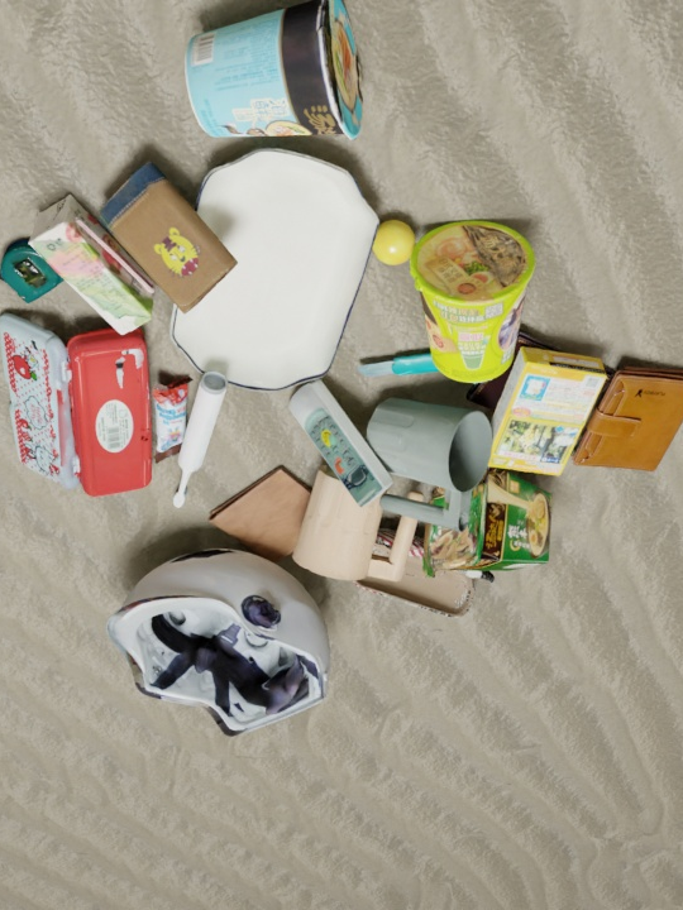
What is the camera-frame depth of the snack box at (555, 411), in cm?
117.9
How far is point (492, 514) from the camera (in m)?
1.202
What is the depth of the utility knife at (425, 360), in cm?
116.6
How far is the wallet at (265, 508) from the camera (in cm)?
130.8
